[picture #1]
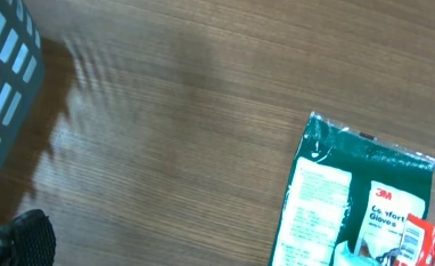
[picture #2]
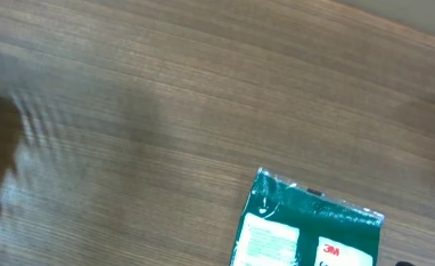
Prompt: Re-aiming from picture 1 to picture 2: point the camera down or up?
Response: Up.

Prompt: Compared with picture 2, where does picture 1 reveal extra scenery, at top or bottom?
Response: Bottom.

